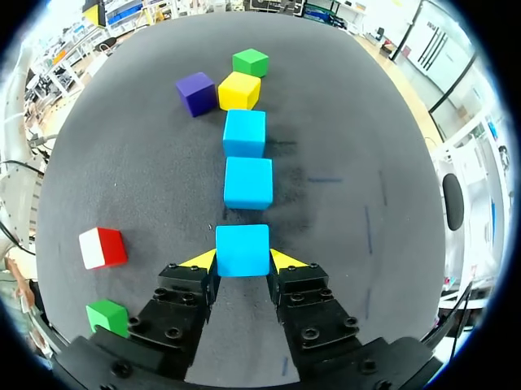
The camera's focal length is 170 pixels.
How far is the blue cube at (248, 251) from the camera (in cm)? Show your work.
Real size ≈ 2.9 cm
Edge pixels: (216, 251), (269, 251)
Size in the image = 269 - 216 = 53 px
Distance from the camera = focal length × real size / size in the image = 170 × 2.9 / 53 = 9.3 cm
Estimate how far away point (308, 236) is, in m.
0.13
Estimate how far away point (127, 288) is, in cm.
10.3
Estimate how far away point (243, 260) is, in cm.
9.1
